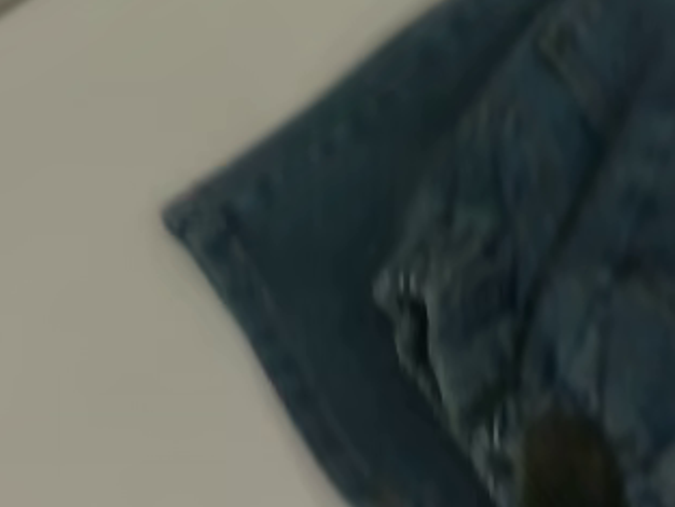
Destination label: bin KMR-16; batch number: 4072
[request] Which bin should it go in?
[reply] It should go in bin KMR-16.
[request] Tell me how far into the scene point [83, 214] sits, measured from the camera. Report lengths in cm. A rough figure will do. Tell me briefly.
[reply] 63 cm or so.
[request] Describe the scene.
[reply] Blue denim clothing with folds and rough, worn-looking edges fills the right side of the blurry photo. It rests on a plain, pale surface. A dark, brownish, out-of-focus shape shows near the bottom right.
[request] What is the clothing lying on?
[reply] The blue denim clothing is lying on a plain, pale surface.
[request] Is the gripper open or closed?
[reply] Can't tell from this view
